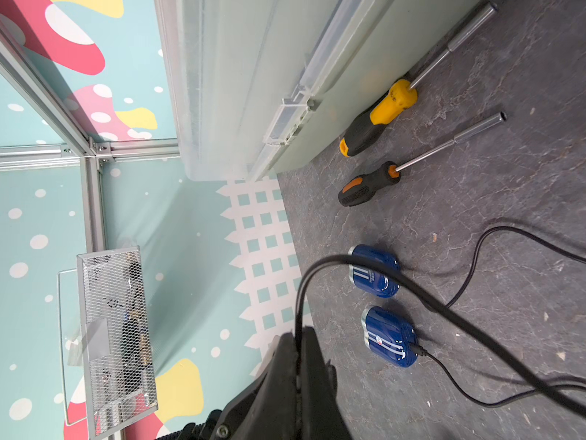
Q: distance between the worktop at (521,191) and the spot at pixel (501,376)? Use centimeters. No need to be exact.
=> 15 cm
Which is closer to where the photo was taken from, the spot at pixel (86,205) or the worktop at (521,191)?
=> the worktop at (521,191)
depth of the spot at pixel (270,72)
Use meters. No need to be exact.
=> 0.19 m
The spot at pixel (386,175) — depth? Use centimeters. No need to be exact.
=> 26 cm
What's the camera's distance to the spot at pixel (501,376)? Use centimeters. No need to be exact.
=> 21 cm
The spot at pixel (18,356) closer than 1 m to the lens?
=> yep
